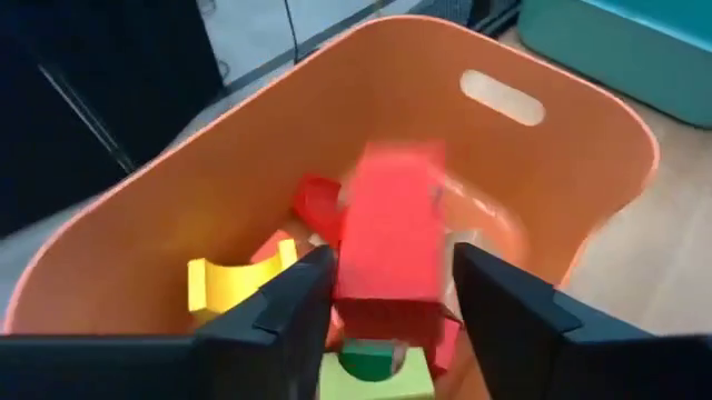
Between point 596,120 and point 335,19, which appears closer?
point 596,120

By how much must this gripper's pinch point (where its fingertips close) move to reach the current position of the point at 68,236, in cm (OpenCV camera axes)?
(-12.9, -0.6, 3.7)

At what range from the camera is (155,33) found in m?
1.153

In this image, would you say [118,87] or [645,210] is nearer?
[645,210]

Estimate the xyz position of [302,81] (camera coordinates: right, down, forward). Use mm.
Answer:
(-34, -74, 217)

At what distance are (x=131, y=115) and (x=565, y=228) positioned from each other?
52.55 inches

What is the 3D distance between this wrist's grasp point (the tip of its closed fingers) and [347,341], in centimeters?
11.2

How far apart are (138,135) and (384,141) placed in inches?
48.47

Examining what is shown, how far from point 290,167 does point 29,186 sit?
1247 mm

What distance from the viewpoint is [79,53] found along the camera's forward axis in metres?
0.973

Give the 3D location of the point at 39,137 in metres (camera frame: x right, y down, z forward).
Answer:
(-0.893, -0.186, 0.996)

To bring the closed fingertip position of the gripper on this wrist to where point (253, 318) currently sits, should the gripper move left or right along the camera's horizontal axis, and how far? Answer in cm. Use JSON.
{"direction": "left", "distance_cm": 2.9}

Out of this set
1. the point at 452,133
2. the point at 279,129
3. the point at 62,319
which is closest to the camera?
the point at 62,319

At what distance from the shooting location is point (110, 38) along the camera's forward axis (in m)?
1.031

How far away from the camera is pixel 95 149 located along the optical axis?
111.8 cm

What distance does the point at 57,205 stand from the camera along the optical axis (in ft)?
3.799

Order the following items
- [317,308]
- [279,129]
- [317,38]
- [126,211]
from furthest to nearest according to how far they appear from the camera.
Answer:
1. [317,38]
2. [279,129]
3. [126,211]
4. [317,308]

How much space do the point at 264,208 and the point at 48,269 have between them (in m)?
0.123

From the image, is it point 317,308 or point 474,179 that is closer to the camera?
point 317,308

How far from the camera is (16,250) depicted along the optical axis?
1133mm

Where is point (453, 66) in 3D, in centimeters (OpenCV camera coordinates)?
(6.4, -9.4, 24.5)

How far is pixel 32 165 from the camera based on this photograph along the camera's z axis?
1.031 meters

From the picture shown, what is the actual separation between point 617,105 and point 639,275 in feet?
0.490

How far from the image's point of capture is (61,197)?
114.8 cm

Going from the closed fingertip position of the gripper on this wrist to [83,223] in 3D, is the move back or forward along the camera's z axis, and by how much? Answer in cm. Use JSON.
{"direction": "forward", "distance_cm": 4.2}

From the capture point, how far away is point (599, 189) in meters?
0.205
